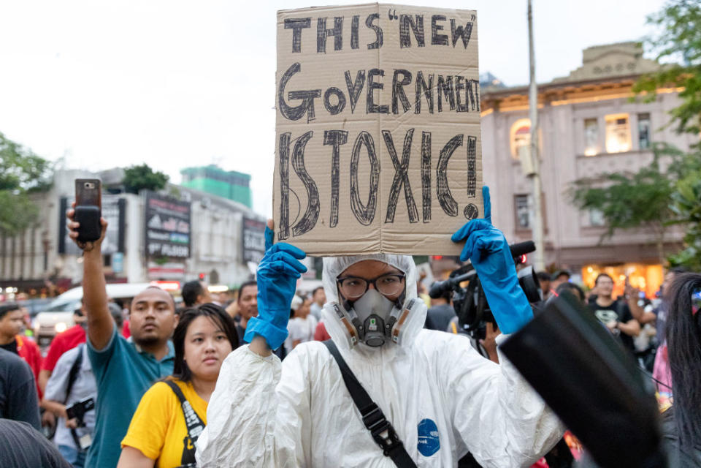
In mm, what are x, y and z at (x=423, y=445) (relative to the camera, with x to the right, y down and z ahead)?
(289, 842, 2223)

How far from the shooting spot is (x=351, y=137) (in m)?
2.16

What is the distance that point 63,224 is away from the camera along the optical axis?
35.8 meters

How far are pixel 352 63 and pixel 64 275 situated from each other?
38.5 metres

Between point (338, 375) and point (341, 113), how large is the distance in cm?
106

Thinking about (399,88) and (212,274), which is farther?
(212,274)

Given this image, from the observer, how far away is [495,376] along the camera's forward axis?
216 cm

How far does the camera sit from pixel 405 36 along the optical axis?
223 centimetres

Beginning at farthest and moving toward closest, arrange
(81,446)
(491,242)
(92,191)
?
1. (81,446)
2. (92,191)
3. (491,242)

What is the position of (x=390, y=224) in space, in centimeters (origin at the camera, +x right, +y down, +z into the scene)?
(15, -3, 213)

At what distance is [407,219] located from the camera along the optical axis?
214 centimetres

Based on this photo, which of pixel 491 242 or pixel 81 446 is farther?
pixel 81 446

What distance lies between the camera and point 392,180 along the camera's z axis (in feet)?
7.10

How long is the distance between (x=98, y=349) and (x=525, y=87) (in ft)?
89.1

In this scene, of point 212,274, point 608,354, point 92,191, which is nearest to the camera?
point 608,354

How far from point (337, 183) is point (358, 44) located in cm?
56

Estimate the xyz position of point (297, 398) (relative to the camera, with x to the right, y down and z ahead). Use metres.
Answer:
(-0.21, 0.64, 2.18)

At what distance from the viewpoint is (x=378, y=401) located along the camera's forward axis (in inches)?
89.0

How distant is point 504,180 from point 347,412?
2742cm

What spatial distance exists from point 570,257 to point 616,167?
485 cm

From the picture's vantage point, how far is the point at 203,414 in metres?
2.74

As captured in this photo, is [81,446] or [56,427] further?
[56,427]

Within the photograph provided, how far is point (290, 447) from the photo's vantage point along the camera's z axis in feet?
6.74
